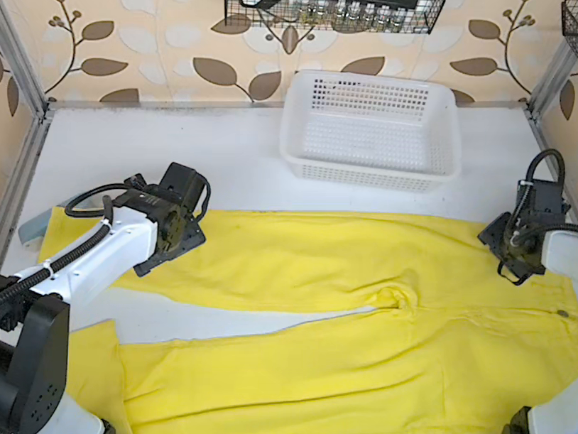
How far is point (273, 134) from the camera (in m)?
1.04
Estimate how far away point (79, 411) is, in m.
0.60
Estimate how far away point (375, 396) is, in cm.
79.4
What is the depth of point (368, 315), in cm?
90.6
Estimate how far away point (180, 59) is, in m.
1.17
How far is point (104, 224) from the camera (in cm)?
57.2
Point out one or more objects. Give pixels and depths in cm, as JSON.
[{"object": "white plastic basket", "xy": [355, 129], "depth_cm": 118.2}]
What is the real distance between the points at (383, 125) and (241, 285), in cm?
49.8
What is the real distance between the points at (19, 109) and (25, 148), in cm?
9.0
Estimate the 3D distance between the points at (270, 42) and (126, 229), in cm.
65.5
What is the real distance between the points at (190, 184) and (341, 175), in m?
0.39
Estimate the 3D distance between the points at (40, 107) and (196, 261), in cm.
57.9
